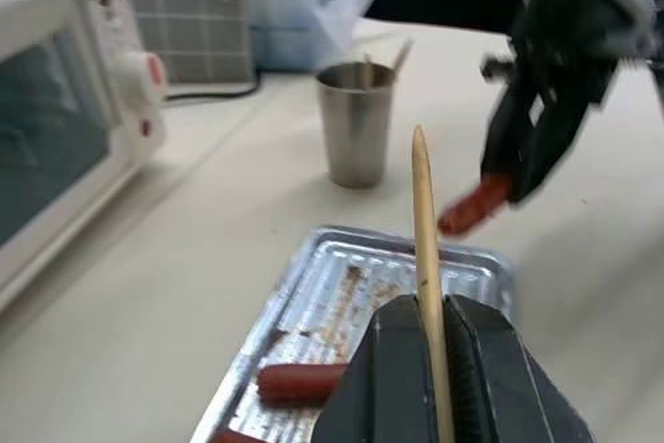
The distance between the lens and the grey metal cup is 0.388 meters.
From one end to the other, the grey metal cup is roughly 0.095 meters.
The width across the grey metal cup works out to 0.051 meters.
